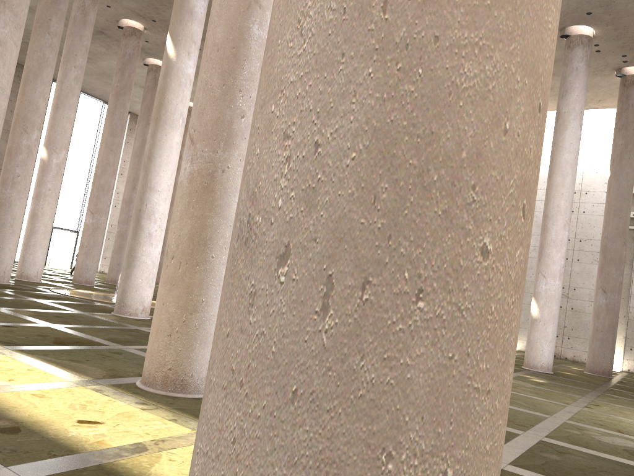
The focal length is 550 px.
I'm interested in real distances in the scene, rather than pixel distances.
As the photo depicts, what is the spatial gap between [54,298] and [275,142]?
1444 centimetres

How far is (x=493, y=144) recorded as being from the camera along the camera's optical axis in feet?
3.96

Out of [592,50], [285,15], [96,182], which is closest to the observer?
[285,15]

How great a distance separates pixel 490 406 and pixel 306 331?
45cm

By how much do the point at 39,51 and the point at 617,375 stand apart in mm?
21699

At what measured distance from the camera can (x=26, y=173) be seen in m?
16.1

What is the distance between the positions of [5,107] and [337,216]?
1423 cm

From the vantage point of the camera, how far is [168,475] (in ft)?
11.9

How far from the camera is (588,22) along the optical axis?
16487mm

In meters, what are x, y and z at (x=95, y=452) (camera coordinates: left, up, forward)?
(1.54, -1.49, 3.81)

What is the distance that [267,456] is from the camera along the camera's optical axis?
1148 millimetres

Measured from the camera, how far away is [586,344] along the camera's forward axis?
75.5ft

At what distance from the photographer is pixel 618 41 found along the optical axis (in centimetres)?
1732

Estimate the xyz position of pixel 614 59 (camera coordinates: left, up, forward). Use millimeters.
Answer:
(-9998, 6003, 18452)

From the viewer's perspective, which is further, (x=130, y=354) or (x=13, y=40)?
(x=13, y=40)

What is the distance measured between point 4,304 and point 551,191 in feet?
48.4

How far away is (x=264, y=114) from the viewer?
4.47 feet

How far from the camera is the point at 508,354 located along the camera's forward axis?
1275 millimetres

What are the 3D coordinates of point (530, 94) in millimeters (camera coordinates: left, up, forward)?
(-497, 334, 1279)

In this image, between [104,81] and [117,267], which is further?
[104,81]

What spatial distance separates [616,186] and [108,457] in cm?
1907

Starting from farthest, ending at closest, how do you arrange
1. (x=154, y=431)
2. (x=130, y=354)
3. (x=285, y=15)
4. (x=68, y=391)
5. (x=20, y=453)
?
(x=130, y=354)
(x=68, y=391)
(x=154, y=431)
(x=20, y=453)
(x=285, y=15)

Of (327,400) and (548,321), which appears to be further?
(548,321)
